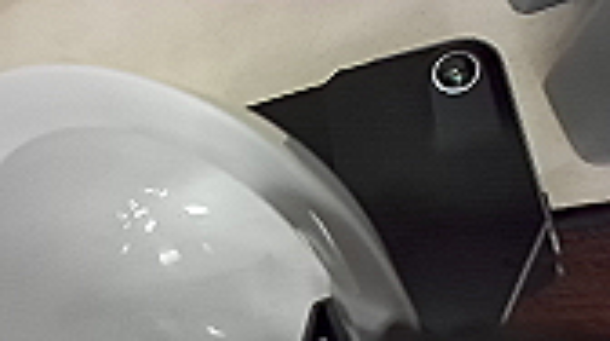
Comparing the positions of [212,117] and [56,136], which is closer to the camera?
[212,117]

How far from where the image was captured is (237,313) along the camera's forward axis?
0.17 meters

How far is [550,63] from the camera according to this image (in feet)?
2.00

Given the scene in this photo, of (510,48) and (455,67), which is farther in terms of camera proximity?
(510,48)

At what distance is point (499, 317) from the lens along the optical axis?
0.33 m

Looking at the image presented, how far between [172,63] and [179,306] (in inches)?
38.08

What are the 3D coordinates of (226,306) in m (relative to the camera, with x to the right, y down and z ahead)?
(-0.041, 0.073, 0.174)

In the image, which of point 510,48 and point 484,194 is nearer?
point 484,194

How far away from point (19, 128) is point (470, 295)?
39.5 centimetres

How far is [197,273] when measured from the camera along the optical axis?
0.17m

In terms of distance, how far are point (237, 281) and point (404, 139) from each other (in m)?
0.31

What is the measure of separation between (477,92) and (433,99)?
50 mm

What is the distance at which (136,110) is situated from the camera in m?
0.13

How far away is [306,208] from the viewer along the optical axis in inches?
5.23

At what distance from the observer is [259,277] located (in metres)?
0.17

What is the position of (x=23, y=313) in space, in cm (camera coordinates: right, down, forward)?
(-13.8, 7.1, 16.0)

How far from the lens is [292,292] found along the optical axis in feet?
0.55

